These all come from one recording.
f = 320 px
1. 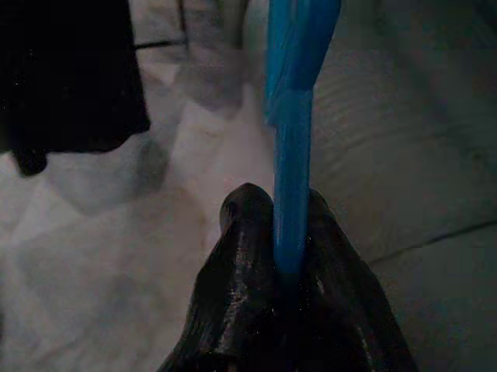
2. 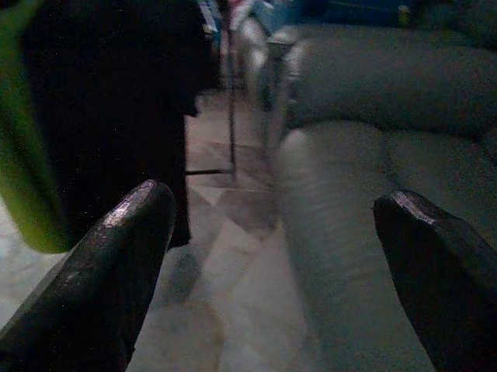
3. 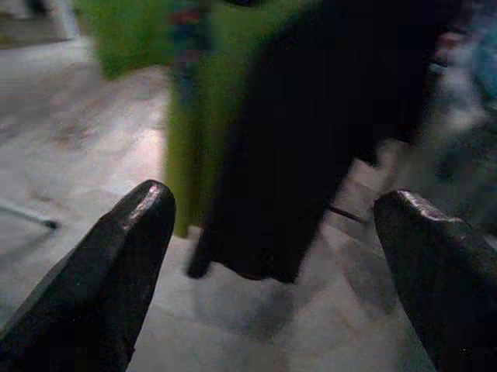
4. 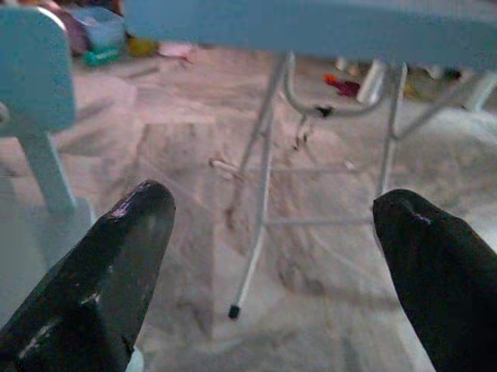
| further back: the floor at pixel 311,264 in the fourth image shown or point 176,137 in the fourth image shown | point 176,137 in the fourth image shown |
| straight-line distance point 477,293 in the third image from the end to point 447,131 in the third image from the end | 90 cm |
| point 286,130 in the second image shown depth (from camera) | 77 cm |
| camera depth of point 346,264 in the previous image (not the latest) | 95 cm |
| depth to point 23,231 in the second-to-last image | 88 cm |
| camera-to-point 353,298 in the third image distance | 88 cm |
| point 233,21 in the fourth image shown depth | 21 cm |
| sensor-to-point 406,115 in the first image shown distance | 42 cm |
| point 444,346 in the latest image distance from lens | 7 cm |
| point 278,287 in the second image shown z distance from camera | 88 cm |
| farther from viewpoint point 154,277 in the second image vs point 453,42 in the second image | point 453,42 in the second image |
